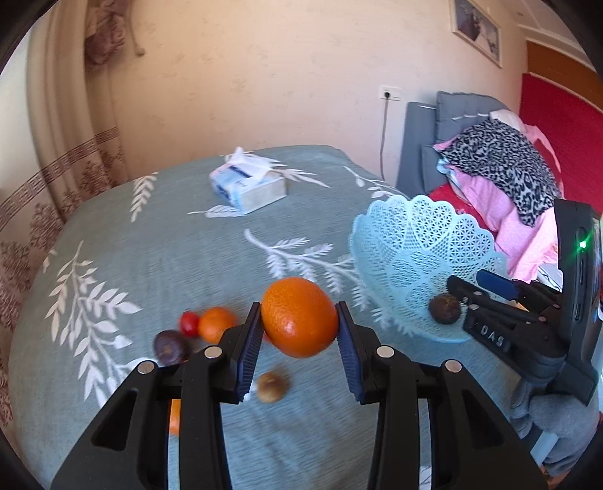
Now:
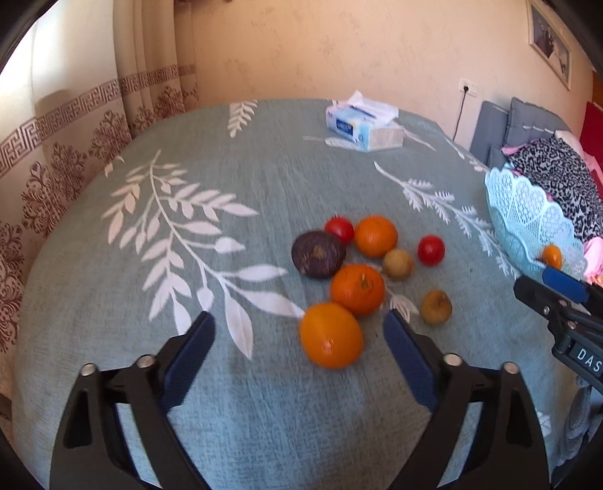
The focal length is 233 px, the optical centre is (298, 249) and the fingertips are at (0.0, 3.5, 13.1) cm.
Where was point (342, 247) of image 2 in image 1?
[184, 342]
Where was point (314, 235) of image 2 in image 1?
[164, 334]
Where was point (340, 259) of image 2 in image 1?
[185, 352]
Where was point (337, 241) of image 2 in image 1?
[182, 336]
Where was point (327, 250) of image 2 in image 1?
[174, 347]
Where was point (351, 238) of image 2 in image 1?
[198, 330]
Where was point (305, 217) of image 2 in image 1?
[173, 309]
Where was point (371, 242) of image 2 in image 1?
[208, 333]
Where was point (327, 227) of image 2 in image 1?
[180, 322]
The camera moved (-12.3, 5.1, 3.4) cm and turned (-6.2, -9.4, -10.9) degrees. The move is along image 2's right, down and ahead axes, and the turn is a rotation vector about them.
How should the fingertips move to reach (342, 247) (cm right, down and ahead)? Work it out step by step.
Same point in image 1: (184, 342)
Lens distortion: too large to triangulate
Depth by eye ~ 17.9 cm
Right of the camera = (x - centre x) * depth / focal length = (342 - 298) * 17.9 / 233 = 3.4 cm
Down from the camera = (y - centre y) * depth / focal length = (247 - 249) * 17.9 / 233 = -0.2 cm
From the fingertips = (right, down, depth) - fingertips = (3.4, -0.2, 17.9) - (0.0, 3.5, 13.1) = (3.4, -3.7, 4.8) cm
Would closing now pinch that exact spot? no
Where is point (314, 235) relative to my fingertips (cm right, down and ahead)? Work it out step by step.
Same point in image 1: (164, 334)
Lens distortion: too large to triangulate
Depth by eye ~ 18.0 cm
Right of the camera = (x - centre x) * depth / focal length = (314 - 298) * 18.0 / 233 = 1.2 cm
Down from the camera = (y - centre y) * depth / focal length = (235 - 249) * 18.0 / 233 = -1.1 cm
From the fingertips = (right, down, depth) - fingertips = (1.2, -1.1, 18.0) - (0.0, 3.5, 13.1) = (1.2, -4.6, 4.9) cm
Would closing now pinch that exact spot? no
